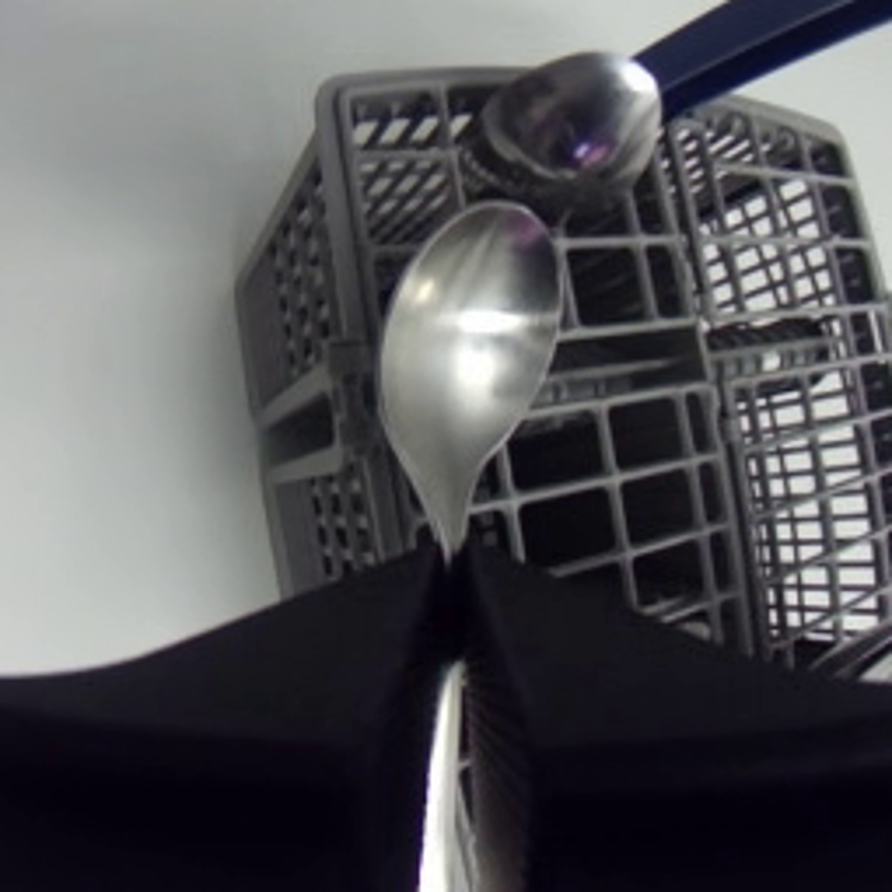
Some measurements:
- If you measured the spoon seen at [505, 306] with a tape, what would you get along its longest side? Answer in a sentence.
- I'd guess 4.3 centimetres.
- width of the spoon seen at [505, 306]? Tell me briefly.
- Looks like 2.5 centimetres.
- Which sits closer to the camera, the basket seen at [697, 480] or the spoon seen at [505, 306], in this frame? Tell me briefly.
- Closer: the spoon
